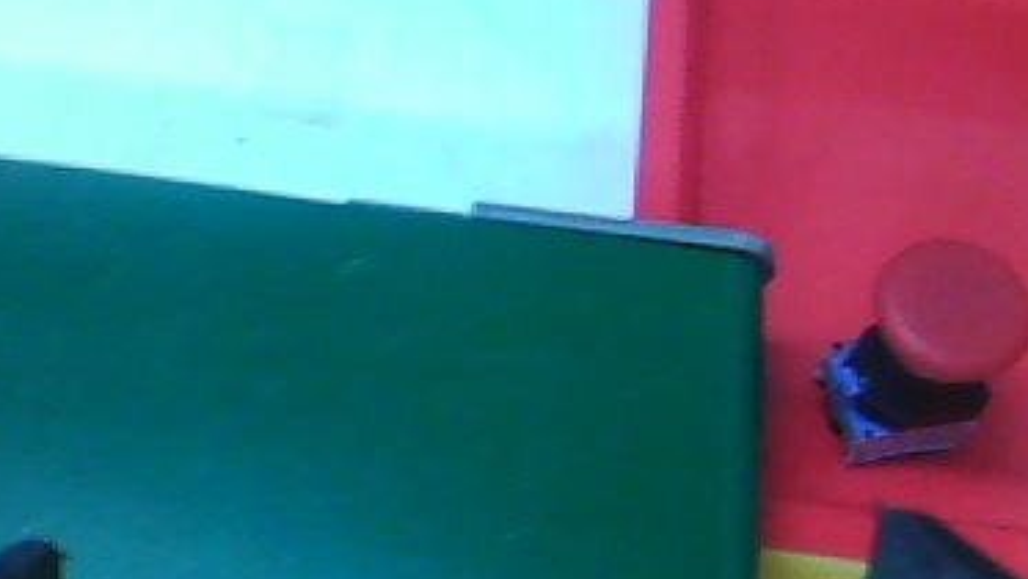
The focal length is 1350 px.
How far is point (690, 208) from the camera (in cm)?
41.9
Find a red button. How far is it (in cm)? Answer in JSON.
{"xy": [949, 304], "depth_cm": 33.3}
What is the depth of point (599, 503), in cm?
31.9
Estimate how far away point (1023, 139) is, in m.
0.446
